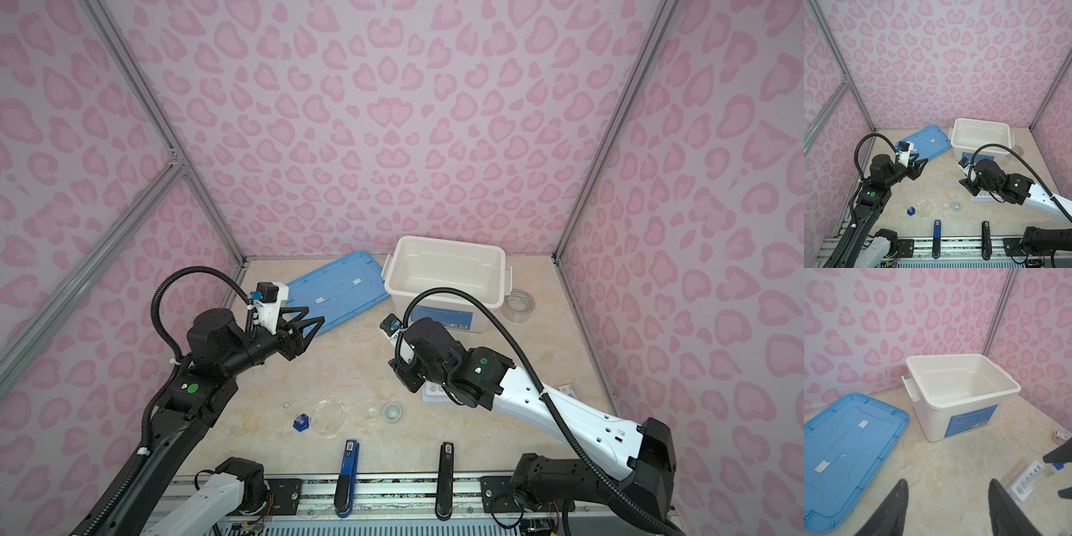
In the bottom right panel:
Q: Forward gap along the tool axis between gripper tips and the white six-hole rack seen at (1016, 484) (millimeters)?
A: I'd say 186 mm.
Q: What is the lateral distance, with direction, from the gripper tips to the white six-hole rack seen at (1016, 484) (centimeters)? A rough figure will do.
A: About 18 cm to the right, I think.
